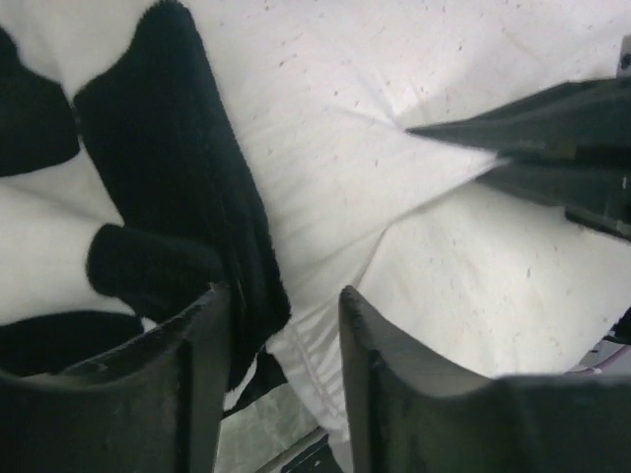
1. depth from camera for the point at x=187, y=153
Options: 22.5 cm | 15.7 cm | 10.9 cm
15.7 cm
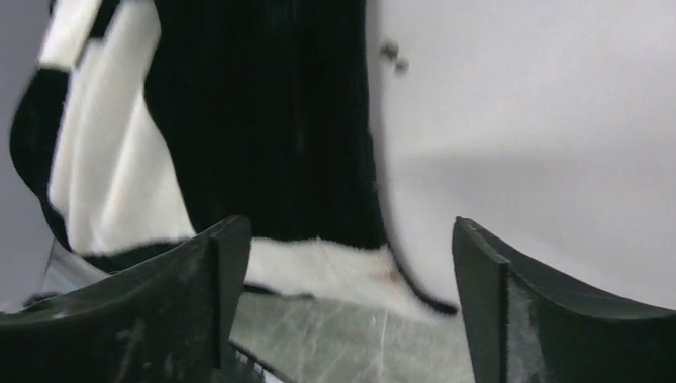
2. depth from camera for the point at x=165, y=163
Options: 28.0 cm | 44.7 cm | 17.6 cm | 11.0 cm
28.0 cm
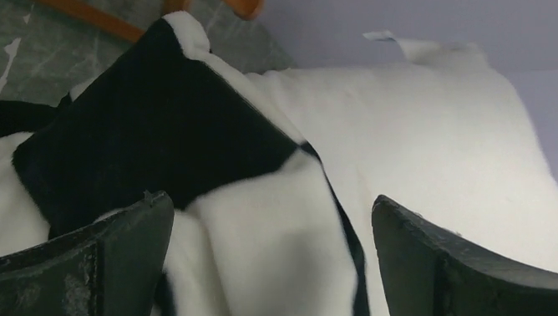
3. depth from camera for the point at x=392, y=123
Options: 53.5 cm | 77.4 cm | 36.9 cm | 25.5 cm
25.5 cm
